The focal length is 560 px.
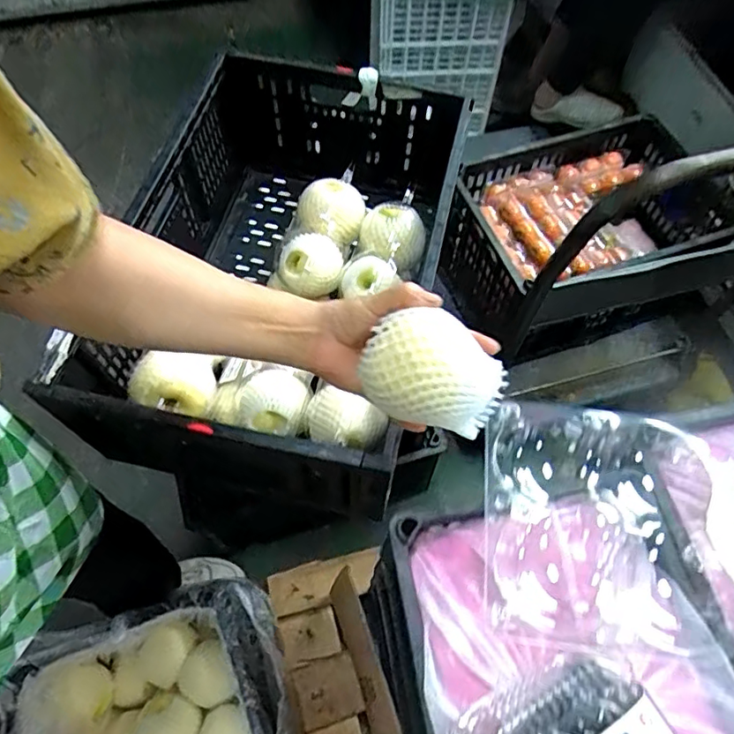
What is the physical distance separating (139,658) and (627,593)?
32.71 inches

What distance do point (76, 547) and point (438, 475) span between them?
61.5cm

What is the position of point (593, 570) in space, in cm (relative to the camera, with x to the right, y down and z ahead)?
(18.6, 16.7, 45.9)

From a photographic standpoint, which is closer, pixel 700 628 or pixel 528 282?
pixel 700 628

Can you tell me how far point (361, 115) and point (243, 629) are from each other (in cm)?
84.8

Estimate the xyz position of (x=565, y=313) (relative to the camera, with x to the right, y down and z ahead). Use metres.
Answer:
(0.338, -0.091, 0.953)

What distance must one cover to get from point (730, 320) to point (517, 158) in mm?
562

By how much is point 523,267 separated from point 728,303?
0.452 meters

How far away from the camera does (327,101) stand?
2.808ft

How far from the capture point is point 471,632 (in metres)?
0.473

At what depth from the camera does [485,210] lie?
1.112 metres

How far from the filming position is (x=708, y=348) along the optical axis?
125.8cm

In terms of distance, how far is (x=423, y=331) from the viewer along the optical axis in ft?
1.308

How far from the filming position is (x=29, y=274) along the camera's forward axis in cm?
33.9

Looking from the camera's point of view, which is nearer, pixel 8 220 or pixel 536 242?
pixel 8 220

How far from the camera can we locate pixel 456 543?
52.2cm

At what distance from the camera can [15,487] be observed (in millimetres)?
538

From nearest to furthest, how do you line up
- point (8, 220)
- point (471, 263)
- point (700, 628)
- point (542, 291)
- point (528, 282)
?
point (8, 220) < point (700, 628) < point (542, 291) < point (528, 282) < point (471, 263)

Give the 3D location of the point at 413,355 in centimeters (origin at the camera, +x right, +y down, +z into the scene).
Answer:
(3.2, -0.8, 39.2)

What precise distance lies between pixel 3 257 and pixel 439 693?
17.07 inches

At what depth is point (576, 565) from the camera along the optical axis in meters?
0.469

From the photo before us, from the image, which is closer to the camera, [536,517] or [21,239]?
[21,239]

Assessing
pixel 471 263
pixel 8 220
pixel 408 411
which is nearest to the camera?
pixel 8 220
